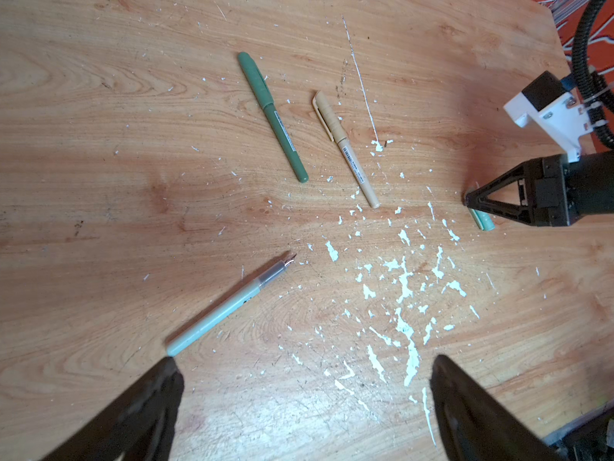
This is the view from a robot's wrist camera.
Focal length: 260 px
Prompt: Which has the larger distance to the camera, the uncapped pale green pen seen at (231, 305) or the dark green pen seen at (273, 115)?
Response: The dark green pen

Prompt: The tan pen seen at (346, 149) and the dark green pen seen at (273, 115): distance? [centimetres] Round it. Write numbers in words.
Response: Nine centimetres

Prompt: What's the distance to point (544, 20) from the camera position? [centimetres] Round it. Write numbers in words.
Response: Fifty-six centimetres

